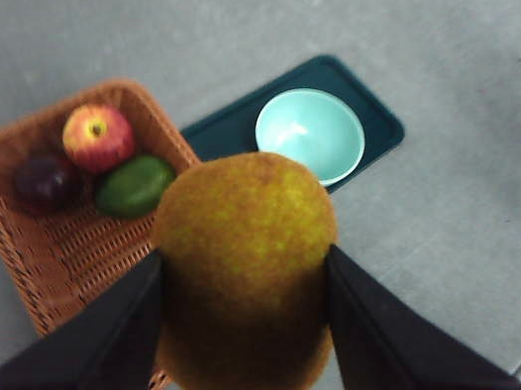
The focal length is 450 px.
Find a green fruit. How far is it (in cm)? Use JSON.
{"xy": [134, 185], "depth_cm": 44.3}
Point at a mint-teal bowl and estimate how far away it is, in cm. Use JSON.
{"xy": [309, 133], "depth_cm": 55.0}
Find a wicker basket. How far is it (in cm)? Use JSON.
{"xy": [51, 242], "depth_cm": 45.7}
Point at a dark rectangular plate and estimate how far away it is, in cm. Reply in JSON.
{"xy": [372, 113], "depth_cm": 58.7}
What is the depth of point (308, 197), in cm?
11.6
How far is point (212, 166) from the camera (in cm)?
12.2
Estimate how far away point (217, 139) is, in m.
0.543
